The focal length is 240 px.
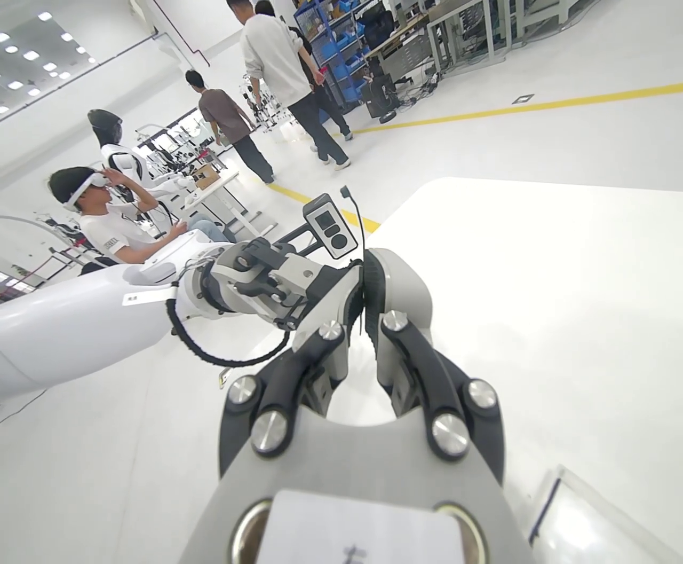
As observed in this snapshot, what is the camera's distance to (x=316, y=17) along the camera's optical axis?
3808 millimetres

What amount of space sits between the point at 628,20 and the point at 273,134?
18.714 ft

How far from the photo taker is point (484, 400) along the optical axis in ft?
0.208

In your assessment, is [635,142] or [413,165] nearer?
[635,142]

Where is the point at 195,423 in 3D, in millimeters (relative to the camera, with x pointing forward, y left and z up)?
(1325, 929, -892)

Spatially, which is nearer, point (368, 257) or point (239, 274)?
point (368, 257)

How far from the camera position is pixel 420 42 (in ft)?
10.972

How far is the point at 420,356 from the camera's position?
74mm

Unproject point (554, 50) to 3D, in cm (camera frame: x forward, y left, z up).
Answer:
(227.4, -184.2, 204.4)

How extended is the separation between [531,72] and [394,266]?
3166 mm

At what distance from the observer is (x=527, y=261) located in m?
0.308

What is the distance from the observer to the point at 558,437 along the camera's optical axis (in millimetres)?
193

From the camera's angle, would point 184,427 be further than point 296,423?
Yes

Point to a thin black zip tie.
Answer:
(363, 240)

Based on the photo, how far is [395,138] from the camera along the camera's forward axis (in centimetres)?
274.9

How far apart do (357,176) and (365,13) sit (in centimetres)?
306.5

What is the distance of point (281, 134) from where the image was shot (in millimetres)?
5398

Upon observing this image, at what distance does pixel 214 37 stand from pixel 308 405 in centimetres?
715.0
